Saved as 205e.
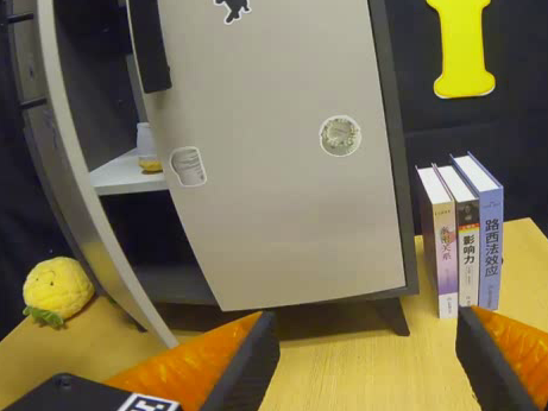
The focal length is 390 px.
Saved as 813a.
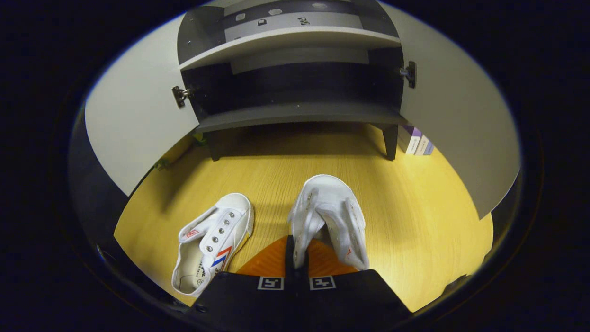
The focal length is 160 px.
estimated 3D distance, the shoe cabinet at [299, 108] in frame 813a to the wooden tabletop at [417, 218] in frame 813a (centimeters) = 34.0
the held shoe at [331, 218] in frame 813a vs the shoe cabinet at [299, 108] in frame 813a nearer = held shoe
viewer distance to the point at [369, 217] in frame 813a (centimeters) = 22.0
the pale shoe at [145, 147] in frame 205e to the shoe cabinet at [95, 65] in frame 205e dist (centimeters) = 29.1
